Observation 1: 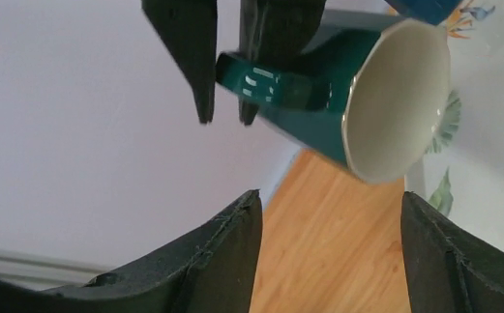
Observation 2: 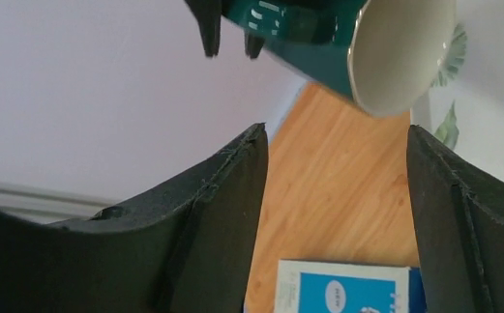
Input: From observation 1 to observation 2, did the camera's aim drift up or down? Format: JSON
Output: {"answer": "down"}
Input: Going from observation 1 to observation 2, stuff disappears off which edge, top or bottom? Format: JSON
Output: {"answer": "top"}
